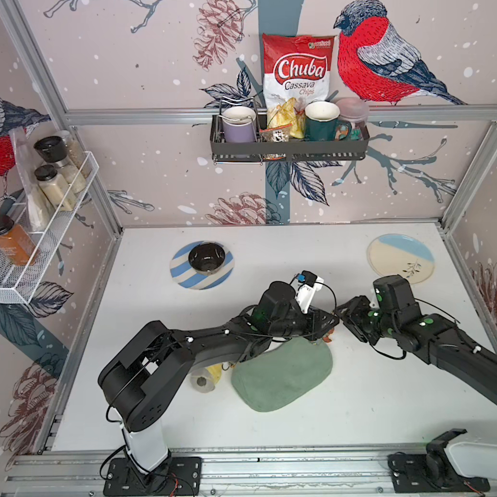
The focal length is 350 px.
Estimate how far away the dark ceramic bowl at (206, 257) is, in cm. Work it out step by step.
Opposite edges: (188, 257), (225, 257)
True size ~ 11.6 cm
Size in the image = 225 - 188 = 37 px
Depth = focal length * true size / size in the image = 350 * 11.6 / 37 = 109.7 cm
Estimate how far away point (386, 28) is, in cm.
83.1
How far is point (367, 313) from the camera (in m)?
0.752
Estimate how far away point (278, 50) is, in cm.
77.3
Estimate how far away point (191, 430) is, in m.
0.817
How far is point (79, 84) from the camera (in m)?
0.902
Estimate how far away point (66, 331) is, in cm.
99.4
